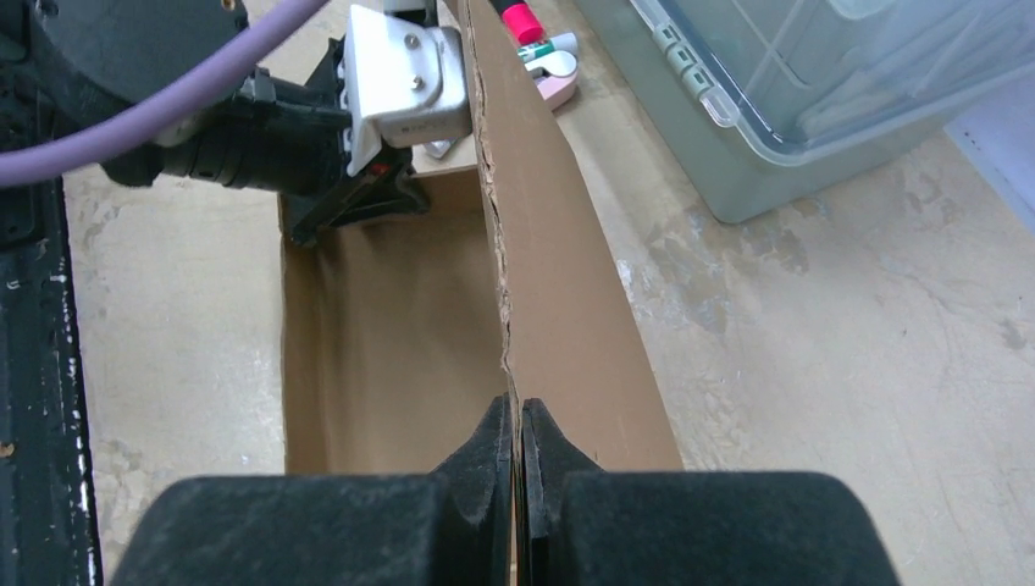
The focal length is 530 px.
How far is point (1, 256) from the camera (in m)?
0.404
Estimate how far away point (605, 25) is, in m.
0.446
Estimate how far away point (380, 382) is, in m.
0.367
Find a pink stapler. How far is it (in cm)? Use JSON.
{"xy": [554, 67], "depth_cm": 43.7}
